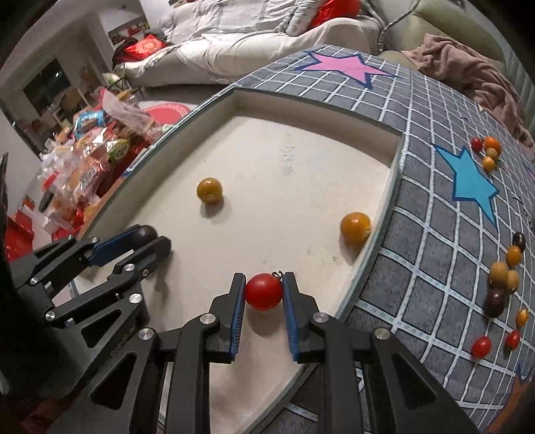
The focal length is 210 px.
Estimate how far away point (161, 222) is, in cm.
17.1
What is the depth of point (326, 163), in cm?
17.5
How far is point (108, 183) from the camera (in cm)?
43.2
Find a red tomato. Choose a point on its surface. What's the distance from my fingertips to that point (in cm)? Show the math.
Where the fingertips would meet: pixel (264, 284), depth ≈ 12.9 cm
Red tomato: pixel (263, 291), depth ≈ 10.6 cm
Ahead = object depth − fingertip depth = 10.6 − 12.9 = -2.3 cm
Right of the fingertips ≈ -0.1 cm
Down from the fingertips ≈ -0.3 cm
Straight-line distance = √(ahead² + right² + down²) = √((-2.3)² + (-0.1)² + (-0.3)²) = 2.3 cm
